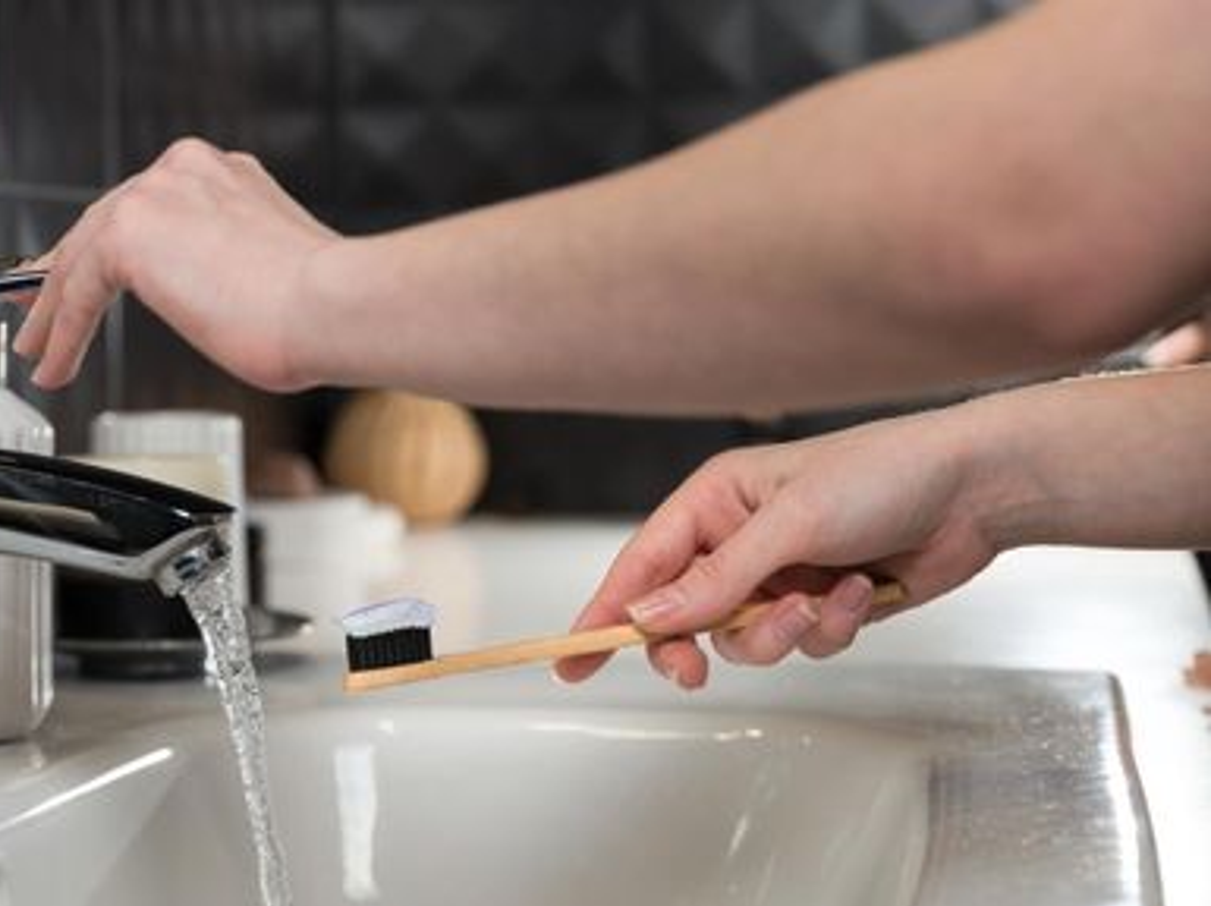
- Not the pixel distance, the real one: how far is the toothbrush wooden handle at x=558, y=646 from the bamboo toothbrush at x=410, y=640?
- approx 2 inches
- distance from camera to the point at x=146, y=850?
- It's roughly 49 inches from the lens.
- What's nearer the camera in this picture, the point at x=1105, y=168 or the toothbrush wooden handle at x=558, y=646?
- Should be the point at x=1105, y=168.
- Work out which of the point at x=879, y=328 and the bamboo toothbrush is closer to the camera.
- The point at x=879, y=328 is in front.
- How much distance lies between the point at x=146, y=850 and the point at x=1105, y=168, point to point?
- I get 21 inches.
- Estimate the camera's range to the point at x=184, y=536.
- Looks like 42 inches.
